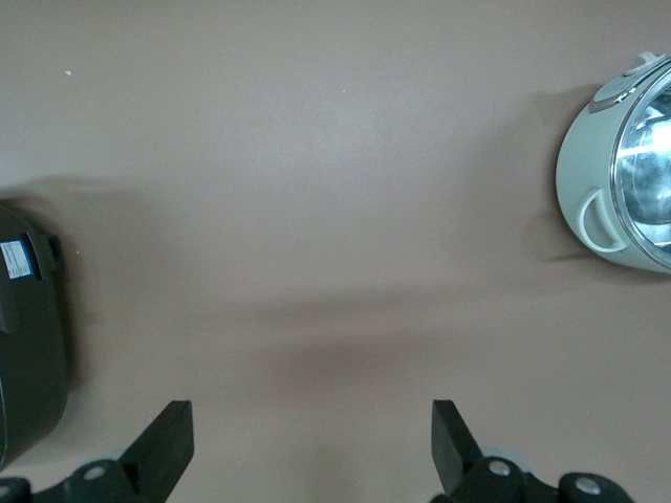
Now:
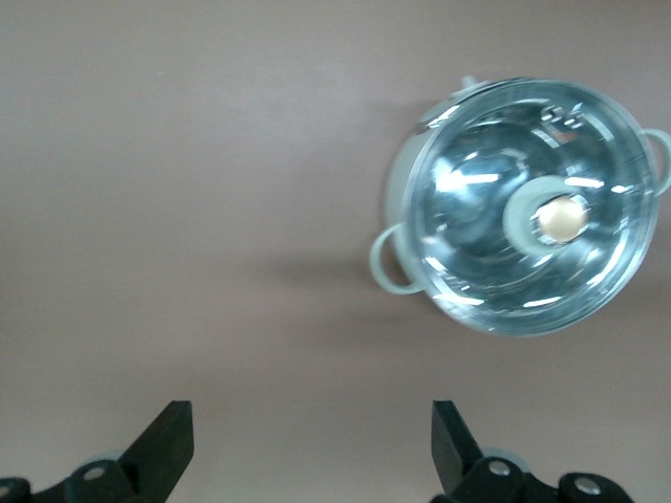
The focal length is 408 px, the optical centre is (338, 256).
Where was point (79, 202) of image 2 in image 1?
[273, 213]
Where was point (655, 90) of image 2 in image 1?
out of view
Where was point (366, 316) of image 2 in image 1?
[539, 291]
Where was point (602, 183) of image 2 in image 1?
out of view
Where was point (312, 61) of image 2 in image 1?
[475, 64]
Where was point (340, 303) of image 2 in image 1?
[513, 280]
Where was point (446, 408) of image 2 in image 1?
on the gripper
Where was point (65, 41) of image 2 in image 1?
[260, 75]
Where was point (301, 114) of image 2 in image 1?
[467, 112]
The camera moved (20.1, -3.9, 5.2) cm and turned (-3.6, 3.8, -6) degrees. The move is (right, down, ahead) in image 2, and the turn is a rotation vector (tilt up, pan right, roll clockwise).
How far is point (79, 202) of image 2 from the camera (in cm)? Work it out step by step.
In image 1: (273, 213)
Lens distortion: small
Corrected for the turn = (273, 213) rotated by (3.6, -3.8, 6) degrees = (251, 178)
Disparity in x = 251 - 79 = 172 px
Pixels from centre = 251 - 338 = -87 px
Depth = (focal length × move right - pixels from centre × move ahead) / disparity = (408 × 20.1 - (-87) × 5.2) / 172 = (8200.8 - (-452.4)) / 172 = 8653.2 / 172 = 50.3 cm
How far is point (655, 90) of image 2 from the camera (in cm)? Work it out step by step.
In image 1: out of view, so can't triangulate
Depth ≈ 48.7 cm
